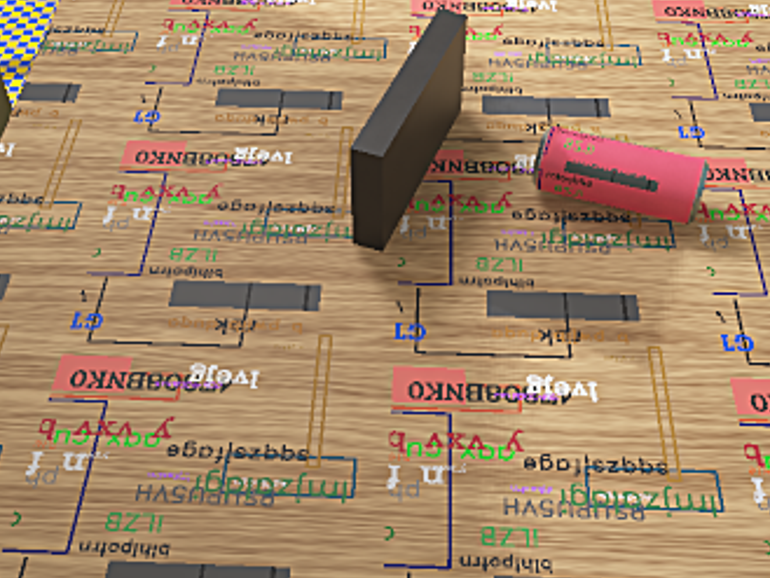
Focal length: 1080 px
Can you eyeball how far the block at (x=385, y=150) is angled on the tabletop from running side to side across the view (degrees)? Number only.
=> 69
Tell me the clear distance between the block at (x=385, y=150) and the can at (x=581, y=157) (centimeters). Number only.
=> 9
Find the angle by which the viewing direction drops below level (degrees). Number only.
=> 47
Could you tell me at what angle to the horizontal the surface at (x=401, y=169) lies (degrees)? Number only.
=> 90
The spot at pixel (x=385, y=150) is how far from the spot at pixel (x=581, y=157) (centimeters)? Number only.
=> 17
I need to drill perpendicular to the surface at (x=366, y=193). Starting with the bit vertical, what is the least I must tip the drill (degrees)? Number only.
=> 90
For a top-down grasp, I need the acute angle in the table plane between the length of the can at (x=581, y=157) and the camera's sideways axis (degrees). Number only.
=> 20
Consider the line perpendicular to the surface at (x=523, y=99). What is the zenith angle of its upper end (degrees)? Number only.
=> 0
